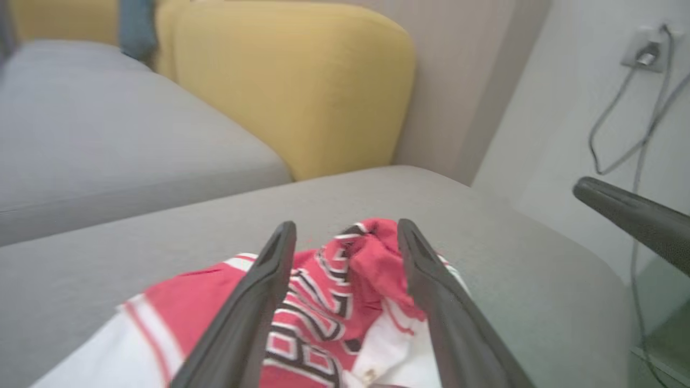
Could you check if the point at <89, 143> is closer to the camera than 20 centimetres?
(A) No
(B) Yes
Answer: A
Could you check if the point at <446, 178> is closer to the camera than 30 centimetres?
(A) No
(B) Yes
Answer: A
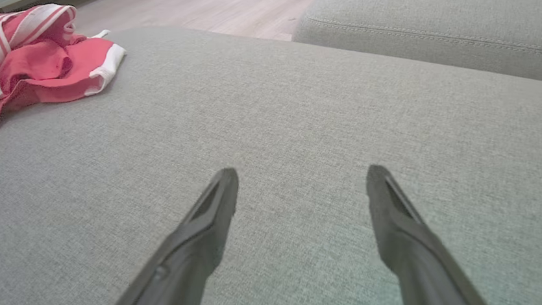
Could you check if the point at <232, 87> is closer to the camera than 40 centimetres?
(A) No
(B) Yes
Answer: B
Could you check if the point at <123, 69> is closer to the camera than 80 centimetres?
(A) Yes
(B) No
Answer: A
